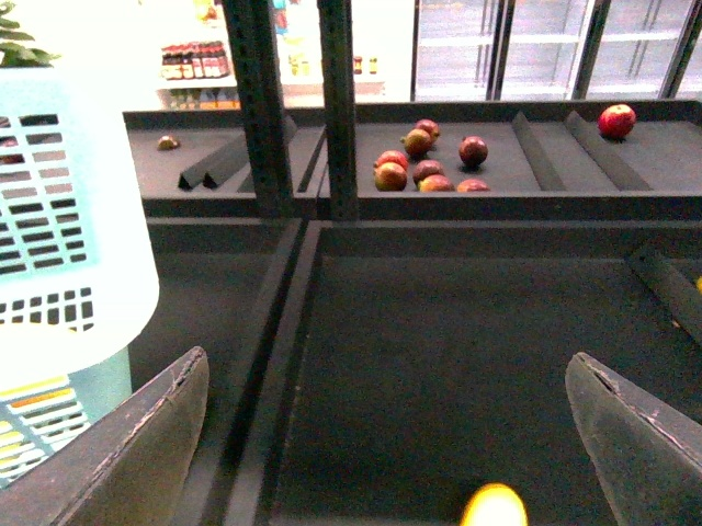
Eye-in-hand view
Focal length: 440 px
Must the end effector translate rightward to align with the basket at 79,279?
nope
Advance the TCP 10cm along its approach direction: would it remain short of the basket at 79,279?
yep
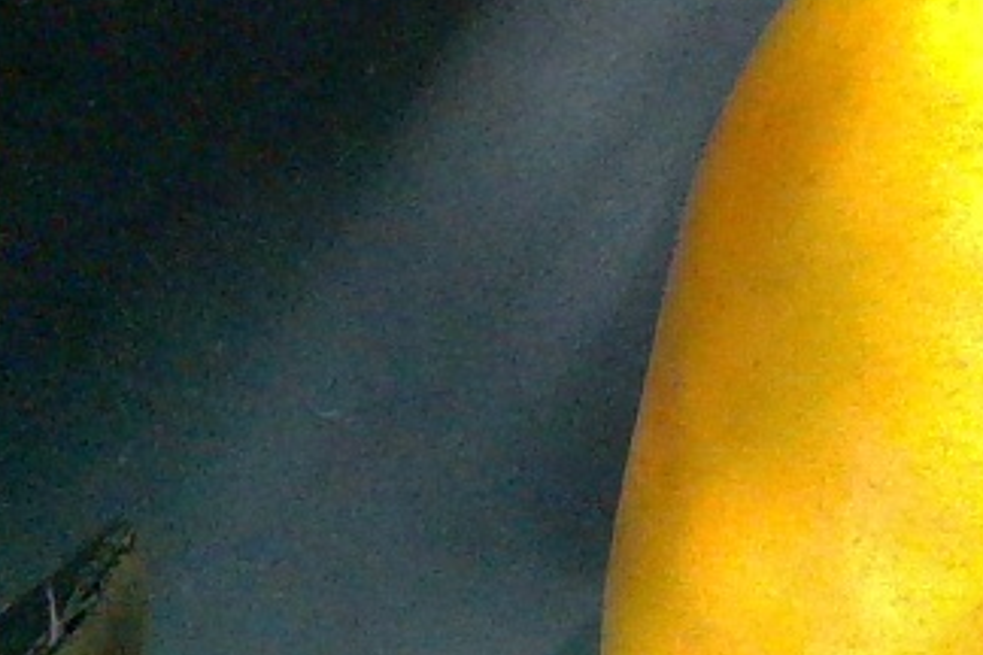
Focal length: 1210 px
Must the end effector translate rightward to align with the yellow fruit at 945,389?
yep
